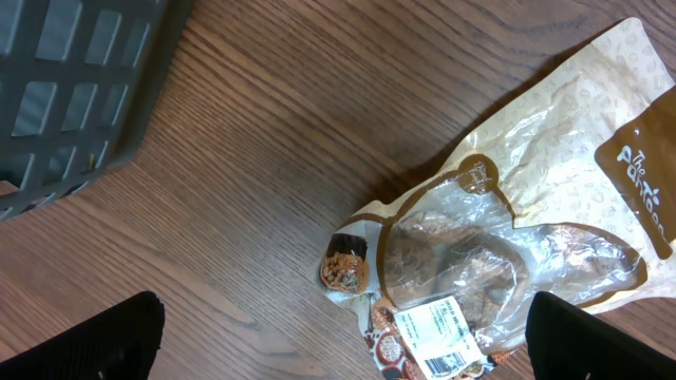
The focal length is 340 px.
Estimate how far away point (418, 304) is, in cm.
20.8
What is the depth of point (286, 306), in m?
0.257
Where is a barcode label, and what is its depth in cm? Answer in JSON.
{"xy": [437, 337], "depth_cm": 20.8}
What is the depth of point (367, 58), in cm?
20.9
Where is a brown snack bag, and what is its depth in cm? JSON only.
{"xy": [541, 214], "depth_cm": 18.4}
